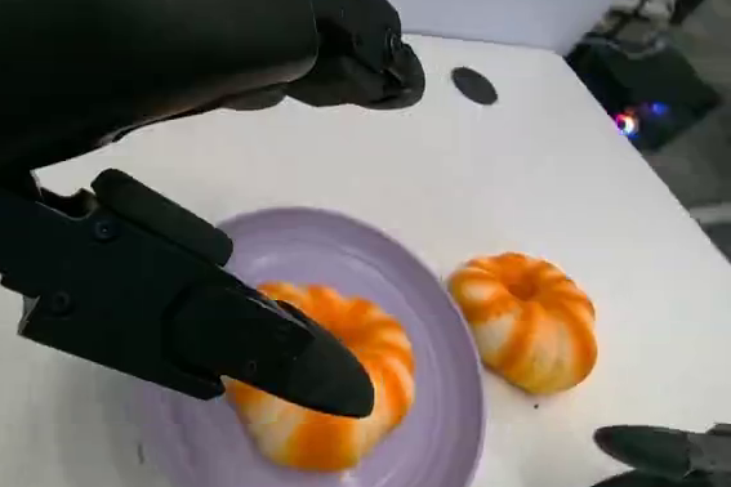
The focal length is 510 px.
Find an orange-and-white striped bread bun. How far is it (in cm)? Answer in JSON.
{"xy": [529, 313], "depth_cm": 32.9}
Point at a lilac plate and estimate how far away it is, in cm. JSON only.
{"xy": [423, 467], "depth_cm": 27.8}
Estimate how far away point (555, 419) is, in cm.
34.0
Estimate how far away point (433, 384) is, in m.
0.311
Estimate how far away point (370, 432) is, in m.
0.238
